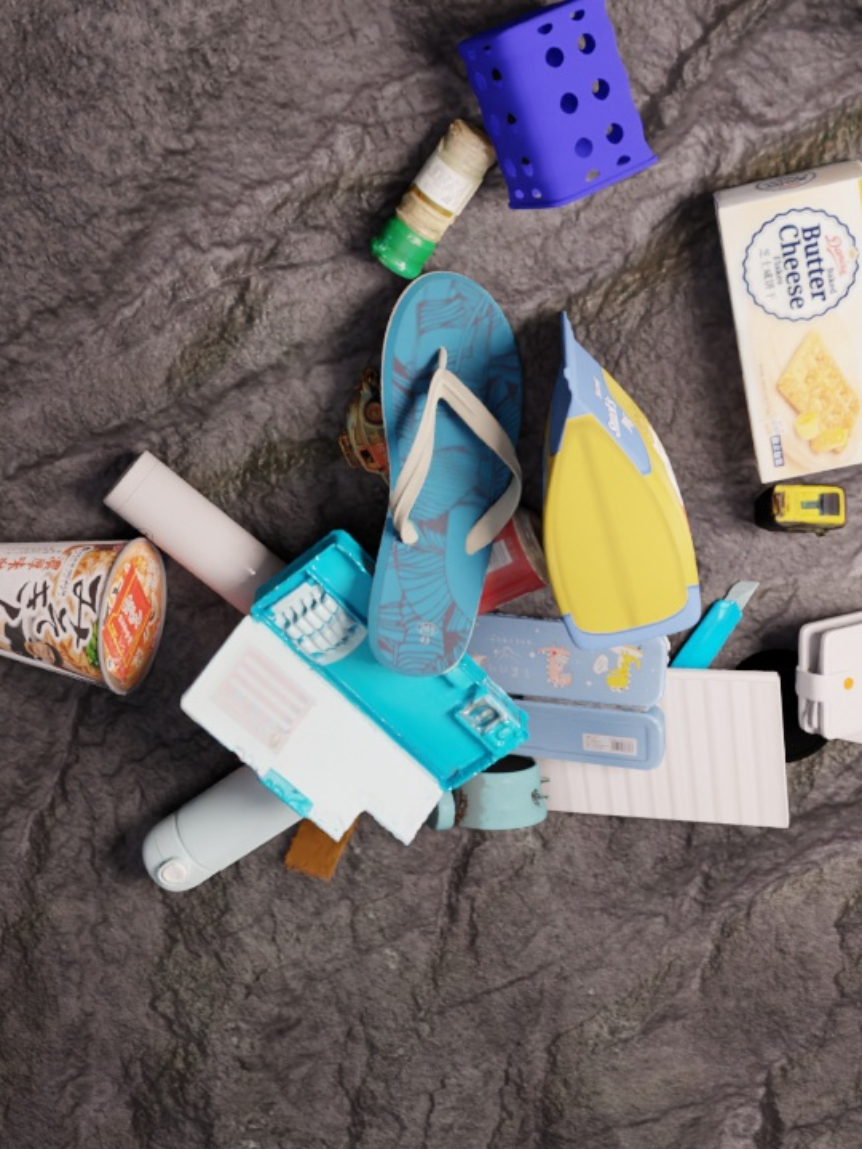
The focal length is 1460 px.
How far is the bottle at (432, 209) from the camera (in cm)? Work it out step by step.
Endpoints: (481, 132), (389, 271)
Real size ≈ 11.6 cm
Apparent size = √((481 − 389)² + (271 − 132)²) = 167 px
Depth = focal length × real size / apparent size = 1460 × 11.6 / 167 = 101.4 cm
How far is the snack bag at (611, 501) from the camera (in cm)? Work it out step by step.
Endpoints: (562, 313), (618, 644)
Real size ≈ 24.0 cm
Apparent size = √((618 − 562)² + (644 − 313)²) = 336 px
Depth = focal length × real size / apparent size = 1460 × 24.0 / 336 = 104.3 cm
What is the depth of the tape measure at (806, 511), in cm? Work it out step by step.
Endpoints: (754, 505), (846, 510)
Real size ≈ 6.9 cm
Apparent size = √((846 − 754)² + (510 − 505)²) = 92 px
Depth = focal length × real size / apparent size = 1460 × 6.9 / 92 = 109.5 cm
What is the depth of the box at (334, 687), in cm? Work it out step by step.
Endpoints: (259, 595), (455, 788)
Real size ≈ 21.1 cm
Apparent size = √((455 − 259)² + (788 − 595)²) = 275 px
Depth = focal length × real size / apparent size = 1460 × 21.1 / 275 = 112.0 cm
